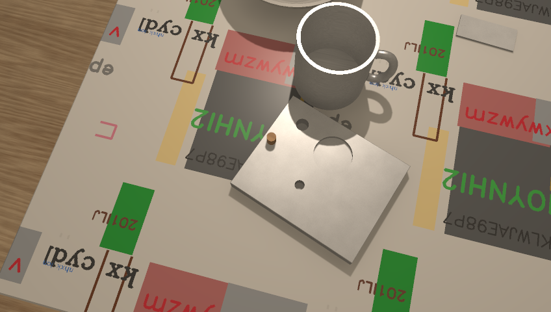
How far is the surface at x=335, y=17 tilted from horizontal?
90°
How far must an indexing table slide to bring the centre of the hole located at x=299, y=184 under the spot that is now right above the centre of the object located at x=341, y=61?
5.9 inches
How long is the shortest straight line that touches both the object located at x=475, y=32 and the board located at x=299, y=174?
7.7 inches
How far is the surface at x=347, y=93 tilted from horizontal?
90°
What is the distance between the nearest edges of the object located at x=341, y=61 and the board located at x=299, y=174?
0.3 inches
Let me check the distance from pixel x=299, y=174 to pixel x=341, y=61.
6.4 inches
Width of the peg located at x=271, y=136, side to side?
0.4 inches
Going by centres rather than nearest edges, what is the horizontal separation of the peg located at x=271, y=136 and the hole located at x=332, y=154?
2.9 inches
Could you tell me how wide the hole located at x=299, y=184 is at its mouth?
0.4 inches
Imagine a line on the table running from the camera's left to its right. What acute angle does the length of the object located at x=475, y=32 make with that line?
19°
